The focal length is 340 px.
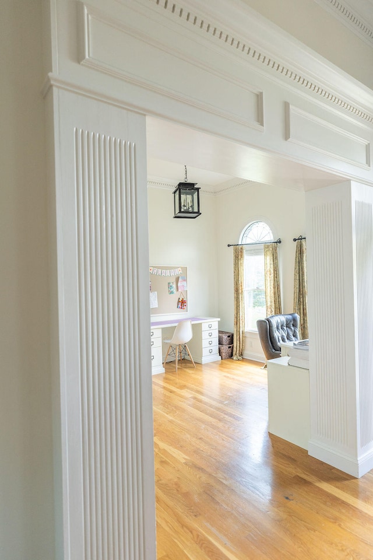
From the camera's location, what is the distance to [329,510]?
2107 mm

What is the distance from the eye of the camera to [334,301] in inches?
103

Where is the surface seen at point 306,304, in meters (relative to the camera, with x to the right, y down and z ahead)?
(1.79, 0.36, 5.08)

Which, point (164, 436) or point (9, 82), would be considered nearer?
point (9, 82)

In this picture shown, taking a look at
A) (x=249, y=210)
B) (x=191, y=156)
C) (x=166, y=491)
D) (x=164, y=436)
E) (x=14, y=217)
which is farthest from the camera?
(x=249, y=210)

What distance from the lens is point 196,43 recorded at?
61.2 inches

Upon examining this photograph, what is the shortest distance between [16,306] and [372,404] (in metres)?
2.69

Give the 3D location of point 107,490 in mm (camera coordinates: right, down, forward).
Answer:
(-290, 774, 1250)

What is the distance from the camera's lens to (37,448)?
3.97 feet

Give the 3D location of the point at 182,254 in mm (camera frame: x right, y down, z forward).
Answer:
(-71, -475, 6371)

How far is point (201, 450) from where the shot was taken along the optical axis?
2.88 meters

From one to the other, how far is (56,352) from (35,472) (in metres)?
0.44

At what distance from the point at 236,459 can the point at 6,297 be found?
7.58 feet

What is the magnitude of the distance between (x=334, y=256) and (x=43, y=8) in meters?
2.29

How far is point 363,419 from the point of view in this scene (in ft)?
8.36

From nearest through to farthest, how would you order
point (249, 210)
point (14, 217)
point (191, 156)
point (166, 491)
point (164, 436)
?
point (14, 217) < point (191, 156) < point (166, 491) < point (164, 436) < point (249, 210)

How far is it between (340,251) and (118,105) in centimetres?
195

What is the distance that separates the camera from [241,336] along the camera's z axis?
6.18m

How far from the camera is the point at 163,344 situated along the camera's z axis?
19.9 feet

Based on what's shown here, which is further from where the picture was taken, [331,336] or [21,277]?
[331,336]

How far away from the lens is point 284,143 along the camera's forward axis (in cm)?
200

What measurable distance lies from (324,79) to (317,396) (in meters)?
2.30

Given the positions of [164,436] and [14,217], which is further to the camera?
[164,436]
